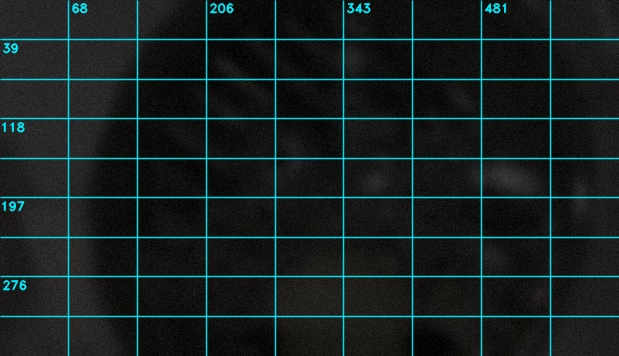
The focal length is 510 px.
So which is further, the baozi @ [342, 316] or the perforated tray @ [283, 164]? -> the perforated tray
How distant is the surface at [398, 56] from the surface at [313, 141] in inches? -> roughly 3.1 inches
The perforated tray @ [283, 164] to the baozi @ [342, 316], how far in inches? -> roughly 5.2 inches
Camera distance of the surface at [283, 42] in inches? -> roughly 12.7 inches
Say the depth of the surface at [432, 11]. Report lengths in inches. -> roughly 12.9 inches
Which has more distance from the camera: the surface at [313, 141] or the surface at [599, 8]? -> the surface at [599, 8]
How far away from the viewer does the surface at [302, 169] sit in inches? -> roughly 13.1 inches
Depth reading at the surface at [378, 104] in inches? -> roughly 13.3 inches
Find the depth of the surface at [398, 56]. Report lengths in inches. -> roughly 13.3 inches
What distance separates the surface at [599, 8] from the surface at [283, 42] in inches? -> roughly 15.8 inches
